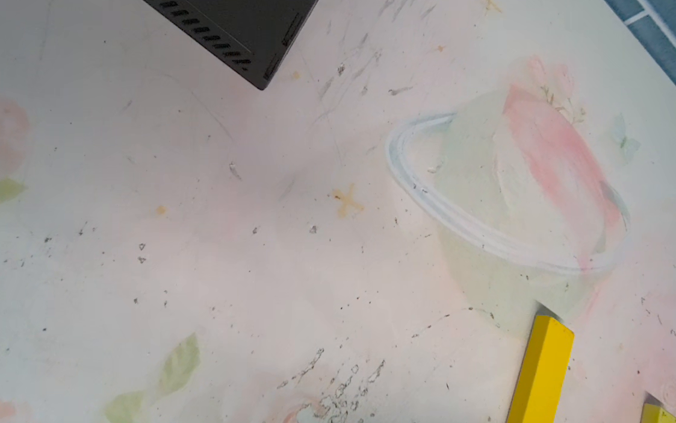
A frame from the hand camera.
[request] Range to pixel (615, 401), in centimeters? Roughly is fine. Say it as you would aloud.
[reply] Thirty-five centimetres.
[request] How far away from the viewer does pixel (617, 120) sit, in centimeters? Roughly is fine. Say it as you would aloud.
[reply] Forty centimetres.
[request] Give me the depth of pixel (495, 60). Answer in centimeters. Roughly is fine. Say it as you would aloud.
[reply] Thirty-four centimetres.
[request] Let me know the depth of pixel (71, 260). Answer in centimeters. Roughly is fine. Say it as you would aloud.
[reply] Twenty centimetres.
[request] If I'm looking through this camera, how far away is pixel (265, 305), in centimeters? Roughly is fine. Say it as you would aloud.
[reply] Twenty-four centimetres.
[request] Is pixel (652, 0) nearer the camera than pixel (540, 189), or is it the reverse?
[reply] Pixel (540, 189).
[request] I'd like to know the distance between pixel (617, 120) and pixel (265, 305). Answer in centimeters. Roughly is fine. Say it as you would aloud.
[reply] Thirty-nine centimetres.
